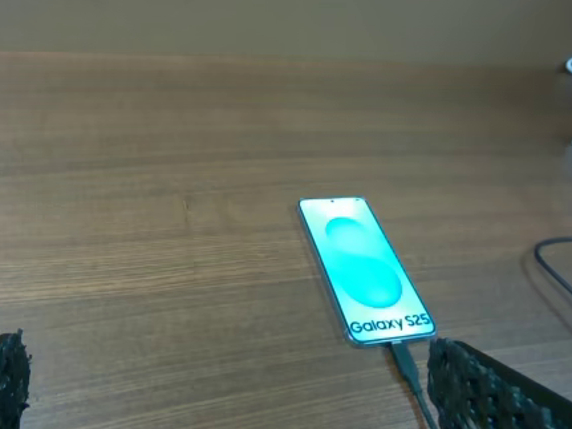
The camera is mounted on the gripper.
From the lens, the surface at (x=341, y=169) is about 46.8 centimeters away.
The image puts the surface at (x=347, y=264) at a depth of 36.1 centimeters.
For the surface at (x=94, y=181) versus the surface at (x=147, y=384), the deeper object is the surface at (x=94, y=181).
